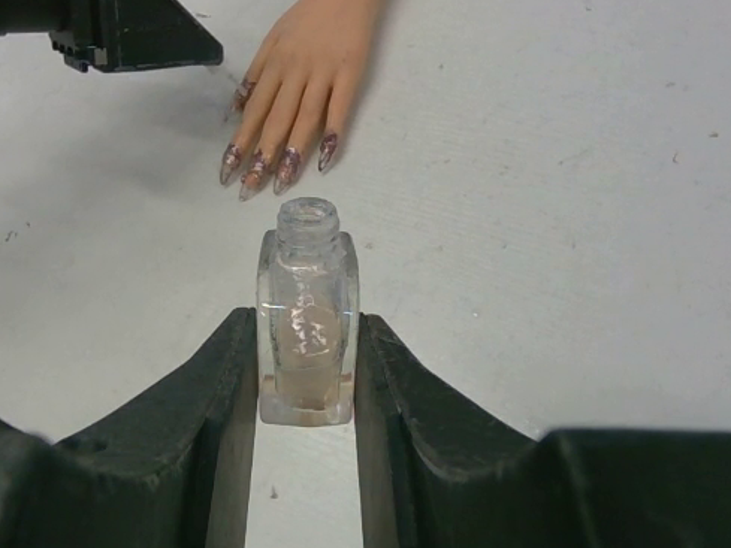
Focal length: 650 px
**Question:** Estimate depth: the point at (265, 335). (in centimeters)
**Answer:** 12.7 cm

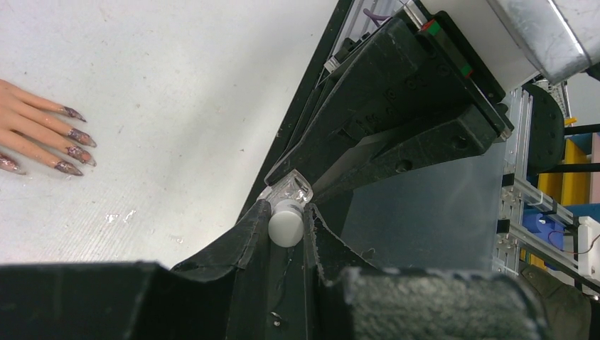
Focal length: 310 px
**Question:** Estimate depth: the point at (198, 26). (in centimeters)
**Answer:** 48.6 cm

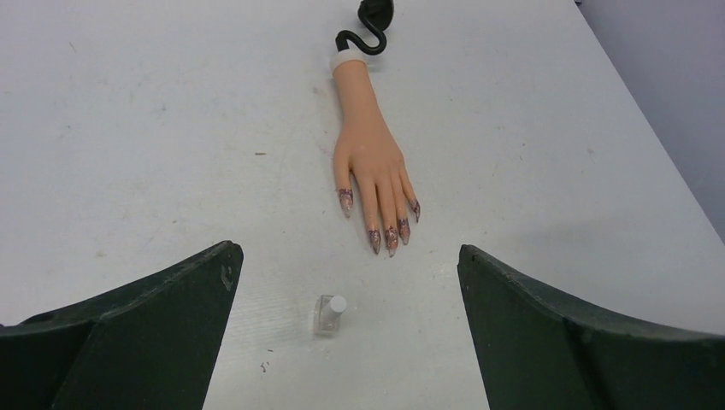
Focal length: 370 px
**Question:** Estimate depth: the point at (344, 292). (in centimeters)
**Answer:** 40.3 cm

